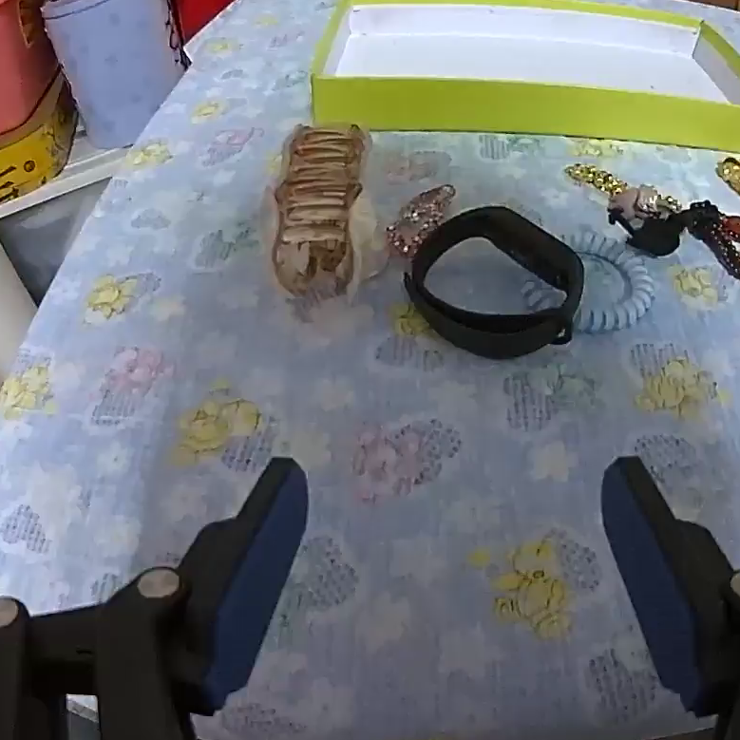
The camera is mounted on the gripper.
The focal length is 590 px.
Any idea how wide the black wristband is? Use a full sentence.
From the image, the width of the black wristband is estimated at 7 centimetres.

Find the depth of the blue flowered cloth. Use a full sentence.
The distance between the lens and the blue flowered cloth is 14 centimetres.

Please compute the straight-line distance between the blue flowered cloth at (451, 617) and the lime green box at (409, 60). Use a full sentence.
The straight-line distance between the blue flowered cloth at (451, 617) and the lime green box at (409, 60) is 34 centimetres.

How far does the black wristband lie from the point of view of this shot? Tell me briefly.
The scene depth at the black wristband is 20 centimetres.

